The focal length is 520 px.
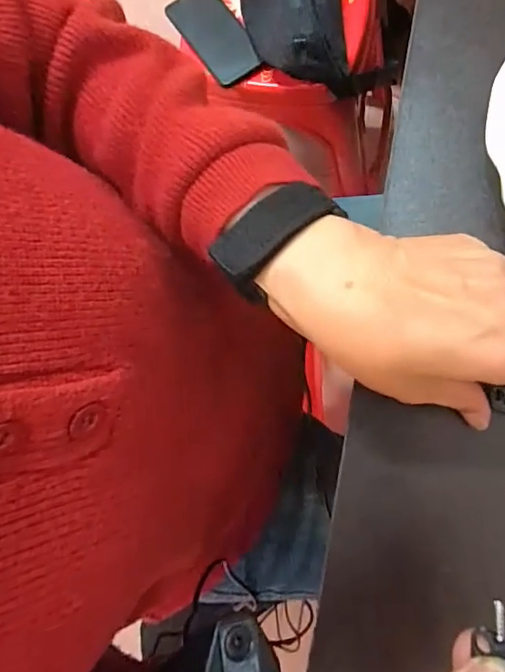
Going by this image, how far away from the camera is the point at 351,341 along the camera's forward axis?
204 mm

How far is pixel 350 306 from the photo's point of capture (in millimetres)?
199

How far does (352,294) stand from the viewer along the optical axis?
0.198 meters

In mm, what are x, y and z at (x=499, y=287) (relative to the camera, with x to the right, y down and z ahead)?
(103, -23, 195)

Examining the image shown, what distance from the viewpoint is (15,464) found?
17.7cm

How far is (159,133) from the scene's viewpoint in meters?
0.228

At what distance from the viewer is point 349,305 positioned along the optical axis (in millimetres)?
199

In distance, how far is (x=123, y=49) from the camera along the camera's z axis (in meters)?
0.244

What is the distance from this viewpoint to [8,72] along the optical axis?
227 mm

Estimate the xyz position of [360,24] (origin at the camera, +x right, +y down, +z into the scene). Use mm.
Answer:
(160, -457, 661)

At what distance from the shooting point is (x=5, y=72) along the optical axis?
226mm
